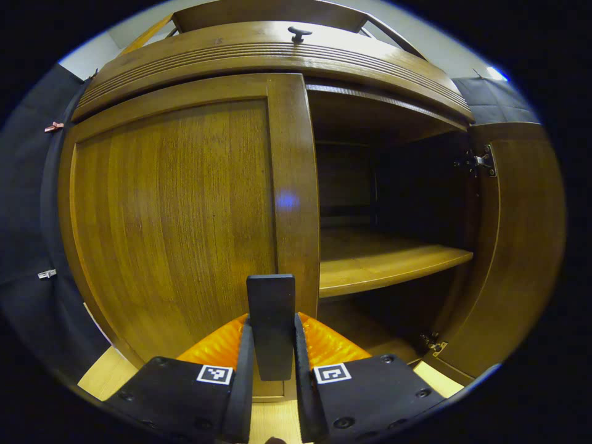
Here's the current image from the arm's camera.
Prompt: In terms of distance from the camera, does the surface at [113, 182] exceed the surface at [401, 100]? Write 1 for yes and 0 for no.
Response: 0

Prompt: Which sits in front relative to the camera, the surface at [212, 364] or the surface at [403, 228]?
Response: the surface at [212, 364]

Prompt: Which of the surface at [307, 336] and the surface at [206, 244] is at the greater distance from the camera?
Response: the surface at [206, 244]

Prompt: How far is the surface at [119, 298] from me, looking through this camera, in meters?
Response: 0.132 metres

